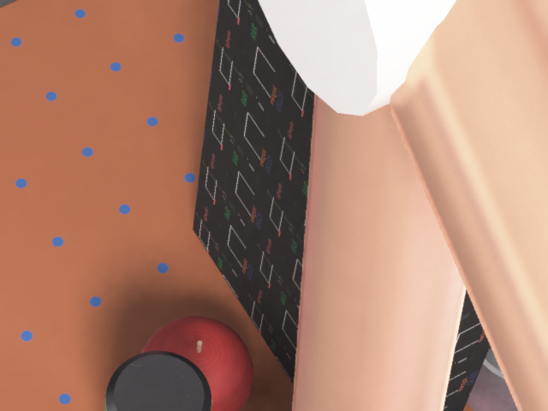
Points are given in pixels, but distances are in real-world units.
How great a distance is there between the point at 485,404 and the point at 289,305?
0.130 m

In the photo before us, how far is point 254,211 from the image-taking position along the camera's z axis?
3.675 ft

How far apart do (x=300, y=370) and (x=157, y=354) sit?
256 mm

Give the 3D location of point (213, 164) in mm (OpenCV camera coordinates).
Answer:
(-33, -22, 1148)

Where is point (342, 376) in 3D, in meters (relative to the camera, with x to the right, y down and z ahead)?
(0.026, 0.063, 0.770)

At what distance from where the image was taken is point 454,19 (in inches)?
22.81

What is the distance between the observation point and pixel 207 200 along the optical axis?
3.888 feet

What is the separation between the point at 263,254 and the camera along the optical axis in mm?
1138

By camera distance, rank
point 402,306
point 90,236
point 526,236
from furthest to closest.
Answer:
1. point 90,236
2. point 402,306
3. point 526,236

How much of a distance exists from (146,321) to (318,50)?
0.608 metres

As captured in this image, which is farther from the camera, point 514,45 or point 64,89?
point 64,89

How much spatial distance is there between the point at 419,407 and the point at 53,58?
55.5 cm

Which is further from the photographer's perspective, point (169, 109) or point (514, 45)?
point (169, 109)

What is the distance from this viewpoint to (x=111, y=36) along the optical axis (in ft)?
4.257

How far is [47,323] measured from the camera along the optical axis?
47.13 inches

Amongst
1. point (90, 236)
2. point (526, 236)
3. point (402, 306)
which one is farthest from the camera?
point (90, 236)

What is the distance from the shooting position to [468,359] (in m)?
1.054

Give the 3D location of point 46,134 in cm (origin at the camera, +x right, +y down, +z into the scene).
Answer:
(-13.7, -4.3, 125.8)

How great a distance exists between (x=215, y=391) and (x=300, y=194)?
0.469ft

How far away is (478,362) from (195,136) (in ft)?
0.917

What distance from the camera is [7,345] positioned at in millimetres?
1188

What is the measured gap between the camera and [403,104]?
0.593 m
